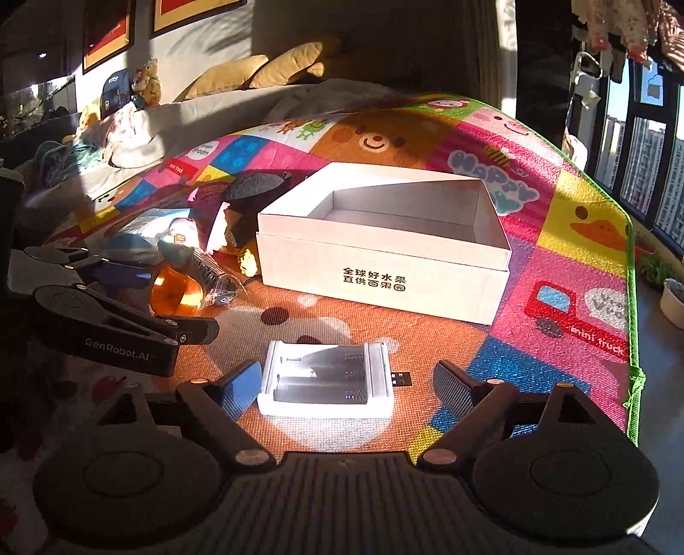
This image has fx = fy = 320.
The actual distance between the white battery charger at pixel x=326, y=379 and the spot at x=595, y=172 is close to 149.7 inches.
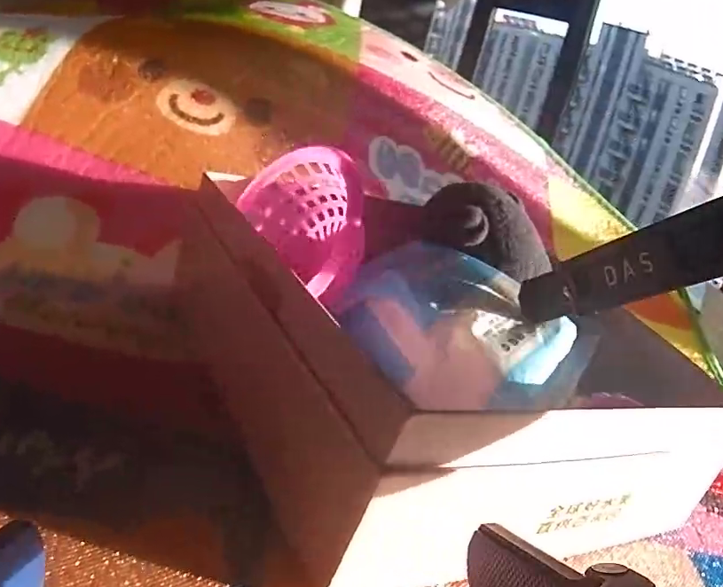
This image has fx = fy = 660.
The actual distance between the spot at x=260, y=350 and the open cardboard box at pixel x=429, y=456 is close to 3.2 inches.
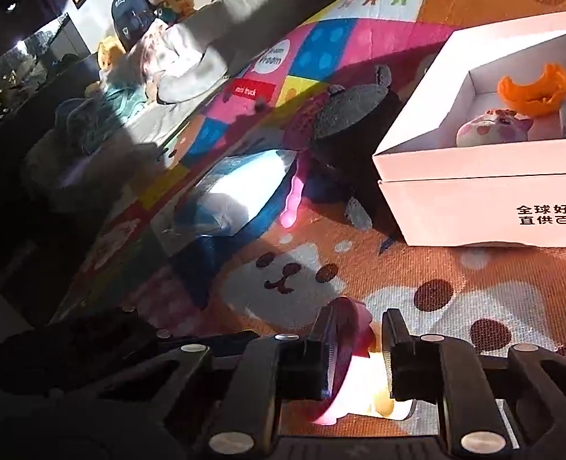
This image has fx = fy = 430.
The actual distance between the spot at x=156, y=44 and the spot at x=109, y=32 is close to 28.1 inches.
